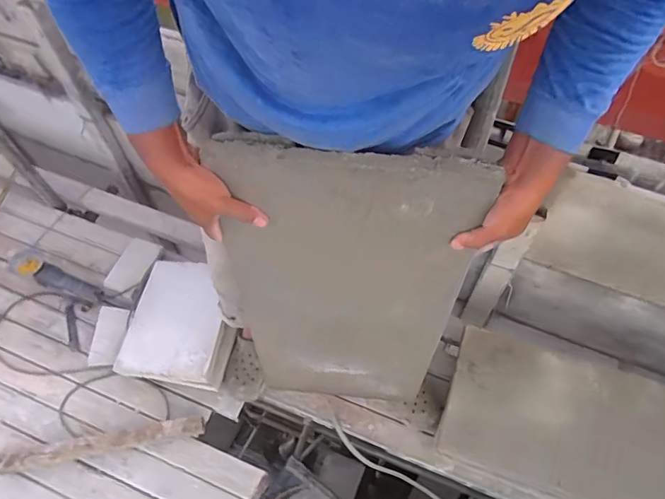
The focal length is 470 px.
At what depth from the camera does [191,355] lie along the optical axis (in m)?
1.256

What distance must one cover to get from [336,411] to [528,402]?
504mm

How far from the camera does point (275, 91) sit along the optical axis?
0.435 m

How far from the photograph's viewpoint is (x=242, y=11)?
31.6 centimetres

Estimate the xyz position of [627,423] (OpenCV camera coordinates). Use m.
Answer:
(0.784, 0.460, 1.231)

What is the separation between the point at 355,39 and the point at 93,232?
5.193ft

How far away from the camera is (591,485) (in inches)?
46.78

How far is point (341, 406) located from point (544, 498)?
568 millimetres

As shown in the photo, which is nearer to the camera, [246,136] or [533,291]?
[246,136]

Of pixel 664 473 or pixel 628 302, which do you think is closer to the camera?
pixel 664 473

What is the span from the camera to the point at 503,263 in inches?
53.62

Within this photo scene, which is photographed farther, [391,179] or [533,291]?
[533,291]

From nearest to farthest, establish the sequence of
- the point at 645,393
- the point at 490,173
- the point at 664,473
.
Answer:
the point at 490,173, the point at 664,473, the point at 645,393

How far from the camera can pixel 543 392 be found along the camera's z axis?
1.217 meters

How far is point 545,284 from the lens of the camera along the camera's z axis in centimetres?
137.9

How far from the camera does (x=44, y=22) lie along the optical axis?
141.1 centimetres

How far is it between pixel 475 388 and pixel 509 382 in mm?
91

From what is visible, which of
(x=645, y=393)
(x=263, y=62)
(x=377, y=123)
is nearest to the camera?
(x=263, y=62)

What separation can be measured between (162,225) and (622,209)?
4.553ft

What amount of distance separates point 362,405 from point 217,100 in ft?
3.211

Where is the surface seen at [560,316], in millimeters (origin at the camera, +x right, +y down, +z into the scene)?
(711, 208, 1447)

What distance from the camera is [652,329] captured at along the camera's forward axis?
1357 millimetres

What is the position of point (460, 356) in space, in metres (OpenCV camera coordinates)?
(0.352, 0.294, 1.280)
